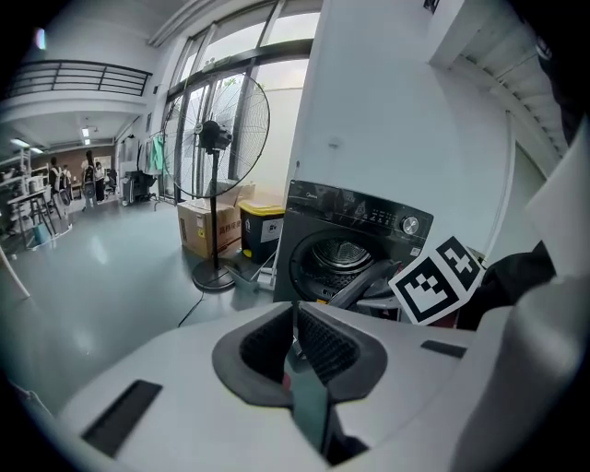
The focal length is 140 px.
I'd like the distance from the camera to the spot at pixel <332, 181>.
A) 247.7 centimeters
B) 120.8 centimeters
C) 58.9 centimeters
B) 120.8 centimeters
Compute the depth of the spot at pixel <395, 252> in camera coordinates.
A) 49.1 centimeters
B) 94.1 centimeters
A) 49.1 centimeters
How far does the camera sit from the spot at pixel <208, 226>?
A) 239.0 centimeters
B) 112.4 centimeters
B) 112.4 centimeters
